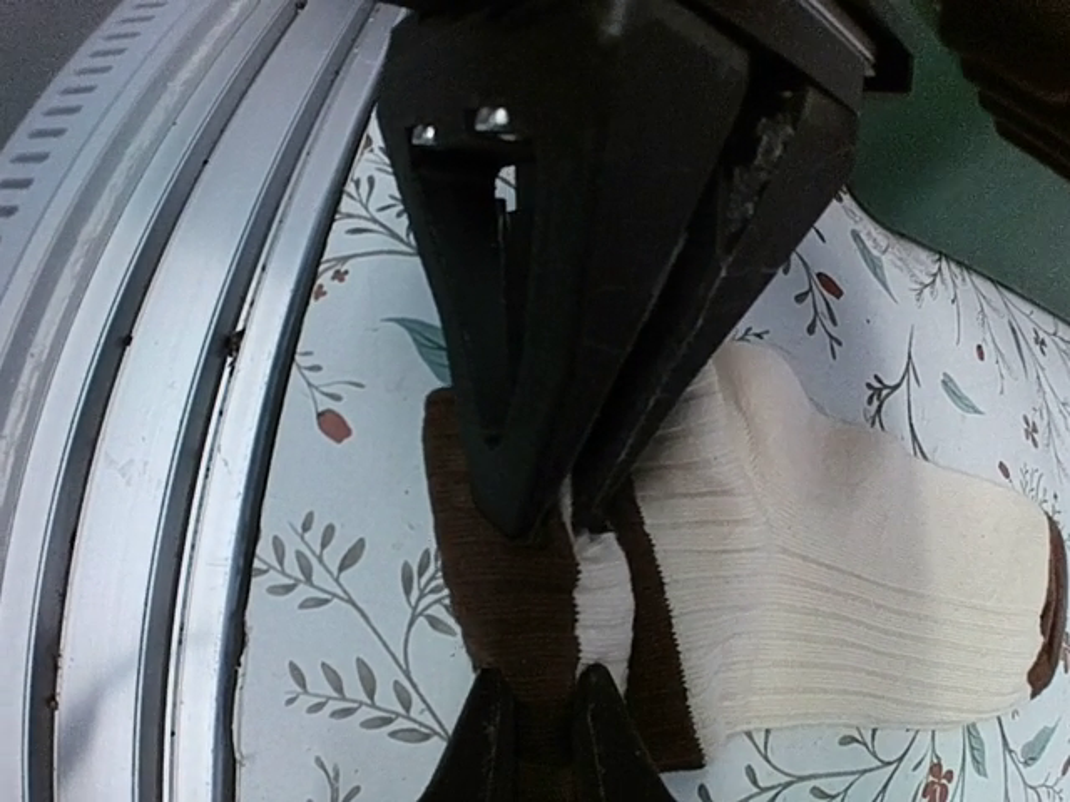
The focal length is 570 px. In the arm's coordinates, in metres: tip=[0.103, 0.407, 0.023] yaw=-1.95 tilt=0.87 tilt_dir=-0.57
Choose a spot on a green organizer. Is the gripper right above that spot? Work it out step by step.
Green organizer: pixel (938, 176)
Spot straight below the gripper: (529, 681)
Gap right in the picture ~ 0.139 m
Gap up in the picture ~ 0.142 m
Picture right, in the arm's axes = (cos(yaw), sin(yaw)) = (cos(-1.95), sin(-1.95)) = (-0.370, -0.929)
Picture up, in the arm's axes = (-sin(yaw), cos(yaw)) = (0.929, -0.370)
Move = gap right * picture right + gap up * picture up = 0.139 * (-0.370, -0.929) + 0.142 * (0.929, -0.370) = (0.080, -0.182) m
New position = tip + move = (0.103, 0.407) + (0.080, -0.182) = (0.183, 0.225) m
Distance to move = sqrt(0.080**2 + (-0.182)**2) = 0.199 m
Lined up (within 0.02 m)? 0.199 >= 0.02, so no
